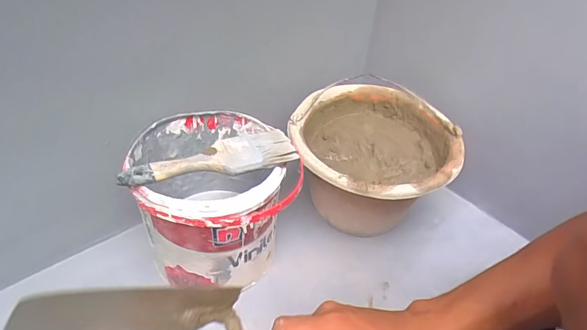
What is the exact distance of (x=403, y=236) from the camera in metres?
0.637

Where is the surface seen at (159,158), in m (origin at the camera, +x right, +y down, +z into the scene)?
(-0.183, -0.009, 0.537)

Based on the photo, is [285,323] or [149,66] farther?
[149,66]

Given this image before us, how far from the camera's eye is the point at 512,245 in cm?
63.8

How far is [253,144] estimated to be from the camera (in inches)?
18.53

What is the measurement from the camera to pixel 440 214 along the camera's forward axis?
66.3 centimetres

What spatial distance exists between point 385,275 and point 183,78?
435mm

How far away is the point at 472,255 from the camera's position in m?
0.626

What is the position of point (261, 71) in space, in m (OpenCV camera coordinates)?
(-0.050, -0.146, 0.610)

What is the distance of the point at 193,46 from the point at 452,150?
398mm

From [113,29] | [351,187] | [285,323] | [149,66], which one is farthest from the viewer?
[149,66]

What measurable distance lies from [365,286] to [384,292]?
0.100ft

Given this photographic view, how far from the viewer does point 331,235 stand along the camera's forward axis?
618mm

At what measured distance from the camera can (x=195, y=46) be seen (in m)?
0.560

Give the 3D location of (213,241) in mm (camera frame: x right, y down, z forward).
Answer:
(-93, 88, 455)

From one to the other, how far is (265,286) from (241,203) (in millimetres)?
184

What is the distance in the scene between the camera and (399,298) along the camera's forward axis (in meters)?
0.557

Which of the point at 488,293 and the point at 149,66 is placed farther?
the point at 149,66

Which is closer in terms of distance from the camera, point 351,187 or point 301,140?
point 351,187

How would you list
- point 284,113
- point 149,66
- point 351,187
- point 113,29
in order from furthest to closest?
1. point 284,113
2. point 149,66
3. point 113,29
4. point 351,187

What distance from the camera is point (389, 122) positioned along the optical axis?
0.670m

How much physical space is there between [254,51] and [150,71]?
0.176 metres

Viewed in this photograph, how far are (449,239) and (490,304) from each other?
314 mm
